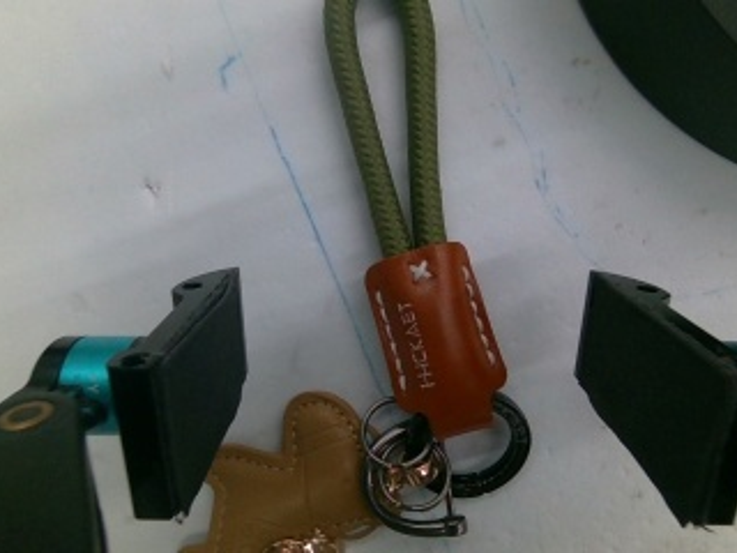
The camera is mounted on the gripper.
Find the distance between the black oval tray at 726,104 and the camera. -> 9.9 centimetres
At what distance from the camera does the tan leather charm at 291,485 appear? -> 11.5 centimetres
Say the depth of point 445,528. -> 11.0 centimetres
From where this photo was taken, how far away is the keychain at 429,346? -> 10.3 centimetres
